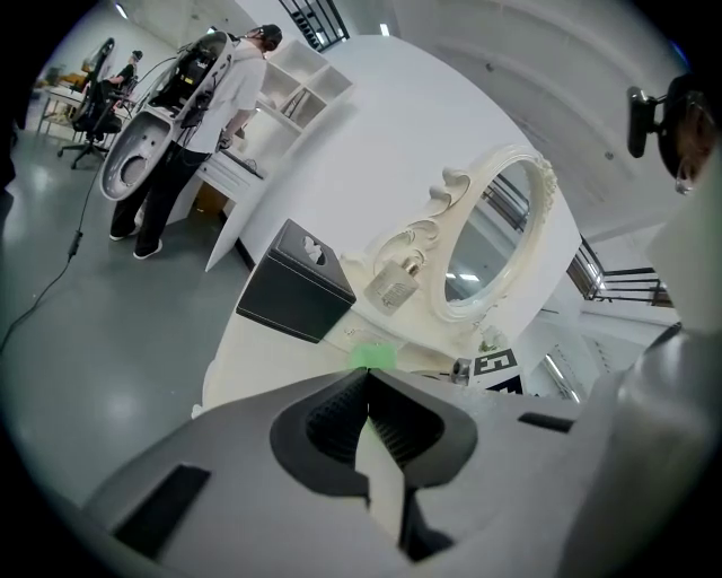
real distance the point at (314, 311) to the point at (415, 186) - 127.0 centimeters
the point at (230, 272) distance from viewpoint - 118.3 centimeters
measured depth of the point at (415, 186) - 112.4 centimeters
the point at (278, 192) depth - 133.9 centimeters
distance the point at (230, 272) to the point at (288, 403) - 154.6 centimeters
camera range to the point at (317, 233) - 129.5 centimeters
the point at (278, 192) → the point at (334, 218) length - 64.1 centimeters
